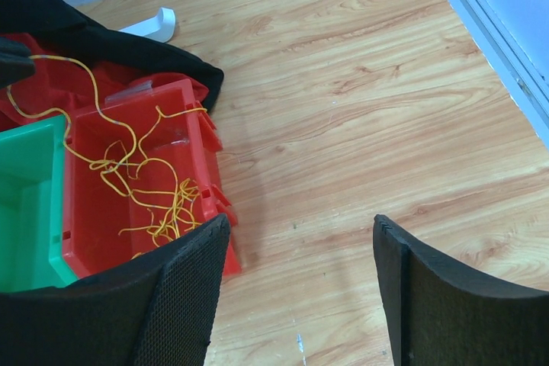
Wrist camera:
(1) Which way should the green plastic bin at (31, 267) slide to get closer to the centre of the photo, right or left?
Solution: right
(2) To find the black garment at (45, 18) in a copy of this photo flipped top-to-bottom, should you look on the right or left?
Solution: left
